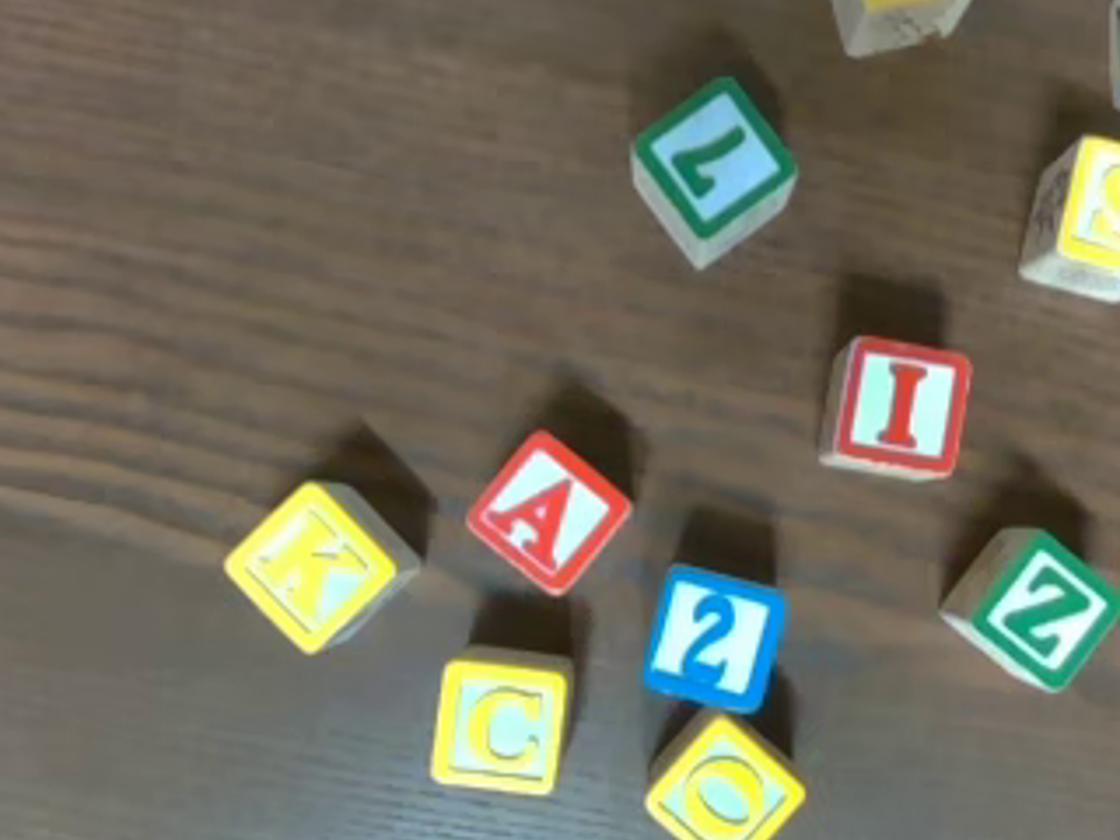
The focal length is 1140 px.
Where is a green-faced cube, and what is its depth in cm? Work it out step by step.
Position in the image: (708, 162)
Edges: (669, 113), (756, 228)
Span in pixels = √((756 - 669)² + (228 - 113)²) = 144 px
Actual span ≈ 3.3 cm
Distance from the camera = focal length × actual span / span in pixels = 1140 × 3.3 / 144 = 26.1 cm
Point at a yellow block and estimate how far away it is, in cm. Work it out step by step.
Position in the image: (726, 796)
Edges: (673, 750), (771, 835)
Span in pixels = √((771 - 673)² + (835 - 750)²) = 130 px
Actual span ≈ 3.2 cm
Distance from the camera = focal length × actual span / span in pixels = 1140 × 3.2 / 130 = 28.1 cm
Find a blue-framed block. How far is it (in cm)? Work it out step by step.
Position in the image: (677, 684)
Edges: (698, 703), (731, 578)
Span in pixels = √((731 - 698)² + (703 - 578)²) = 129 px
Actual span ≈ 3.1 cm
Distance from the camera = focal length × actual span / span in pixels = 1140 × 3.1 / 129 = 27.4 cm
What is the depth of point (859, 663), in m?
0.308
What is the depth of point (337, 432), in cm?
29.7
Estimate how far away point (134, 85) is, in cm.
29.1
